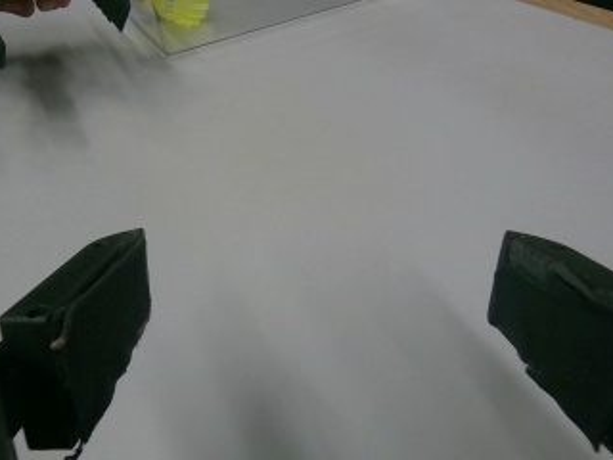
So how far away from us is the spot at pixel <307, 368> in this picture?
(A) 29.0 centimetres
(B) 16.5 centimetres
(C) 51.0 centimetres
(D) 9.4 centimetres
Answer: (B)
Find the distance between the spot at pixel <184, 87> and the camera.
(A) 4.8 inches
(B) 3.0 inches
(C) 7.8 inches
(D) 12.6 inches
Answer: (D)
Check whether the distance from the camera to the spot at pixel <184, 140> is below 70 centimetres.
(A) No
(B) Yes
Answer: (B)
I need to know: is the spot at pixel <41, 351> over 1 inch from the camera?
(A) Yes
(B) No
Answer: (A)
